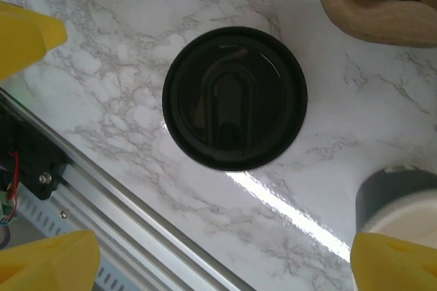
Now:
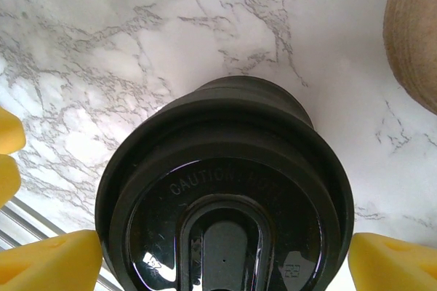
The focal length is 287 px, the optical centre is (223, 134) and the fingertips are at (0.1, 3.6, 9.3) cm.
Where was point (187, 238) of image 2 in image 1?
[211, 93]
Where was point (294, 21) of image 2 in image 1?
[279, 11]
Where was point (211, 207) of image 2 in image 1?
[222, 71]
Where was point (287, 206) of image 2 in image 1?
[263, 71]
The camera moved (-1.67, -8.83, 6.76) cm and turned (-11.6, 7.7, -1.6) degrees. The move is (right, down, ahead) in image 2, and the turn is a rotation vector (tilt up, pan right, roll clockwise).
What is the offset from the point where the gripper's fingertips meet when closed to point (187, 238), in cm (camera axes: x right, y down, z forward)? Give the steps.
Match in image 1: (211, 93)
Lens distortion: small
With the camera's turn undone = (211, 93) rotated by (11.6, -7.7, 1.6) degrees = (172, 29)
Parallax in y = 29 - 238 = -209 px
Pixels from centre = 29 - 134 = -105 px
Depth = (focal length × move down - pixels from centre × move ahead) / parallax = (287 × (-8.83) - (-105) × 6.76) / (-209) = (-2534.21 - (-709.8)) / (-209) = -1824.41 / (-209) = 8.7 cm
Right of the camera = (x - centre x) × depth / focal length = (187 - 223) × 8.7 / 287 = -1.1 cm
Down from the camera = (y - centre y) × depth / focal length = (238 - 134) × 8.7 / 287 = 3.2 cm
Offset = (right, down, depth) - fingertips = (-1.1, 3.2, 8.7) - (0.1, 3.6, 9.3) = (-1.2, -0.4, -0.6) cm
Between the fingers? yes
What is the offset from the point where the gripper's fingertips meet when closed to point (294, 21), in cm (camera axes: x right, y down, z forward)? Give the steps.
Match in image 1: (279, 11)
Lens distortion: small
With the camera's turn undone = (279, 11) rotated by (11.6, -7.7, 1.6) degrees = (248, -61)
Parallax in y = -61 - 21 = -82 px
Pixels from centre = -61 - 134 = -195 px
Depth = (focal length × move down - pixels from centre × move ahead) / parallax = (287 × (-8.83) - (-195) × 6.76) / (-82) = (-2534.21 - (-1318.2)) / (-82) = -1216.01 / (-82) = 14.8 cm
Right of the camera = (x - centre x) × depth / focal length = (294 - 223) × 14.8 / 287 = 3.7 cm
Down from the camera = (y - centre y) × depth / focal length = (21 - 134) × 14.8 / 287 = -5.8 cm
Offset = (right, down, depth) - fingertips = (3.7, -5.8, 14.8) - (0.1, 3.6, 9.3) = (3.6, -9.4, 5.5) cm
Between the fingers? no
